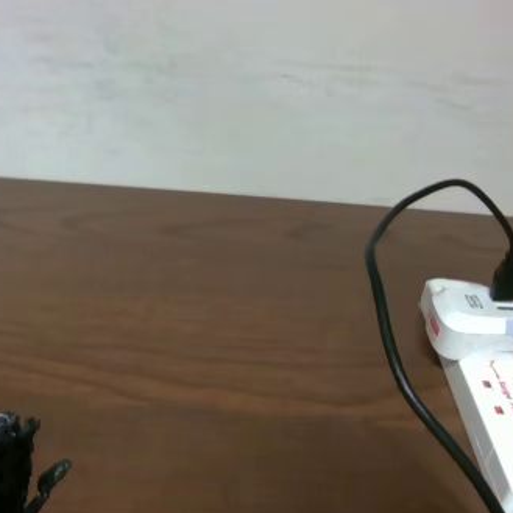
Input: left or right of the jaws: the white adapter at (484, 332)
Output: Right.
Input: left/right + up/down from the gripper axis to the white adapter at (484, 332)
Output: Right: 0.136 m and down: 0.100 m.
